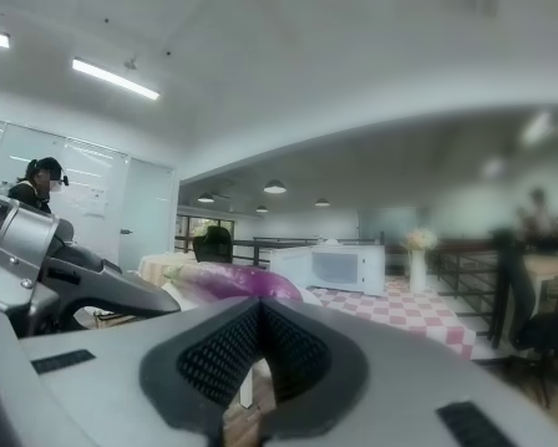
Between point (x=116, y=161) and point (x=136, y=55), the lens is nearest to point (x=136, y=55).
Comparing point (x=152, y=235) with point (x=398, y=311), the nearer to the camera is point (x=398, y=311).
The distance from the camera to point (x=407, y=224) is five hundred thirty-three centimetres.
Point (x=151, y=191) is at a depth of two hundred ninety-seven centimetres.
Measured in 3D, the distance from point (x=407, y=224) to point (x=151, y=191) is six hundred eighty-one centimetres.
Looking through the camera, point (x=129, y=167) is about two hundred fifty-eight centimetres away.
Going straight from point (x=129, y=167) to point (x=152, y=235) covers one hundred thirty centimetres.
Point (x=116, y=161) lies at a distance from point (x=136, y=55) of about one hundred seventy-four centimetres.
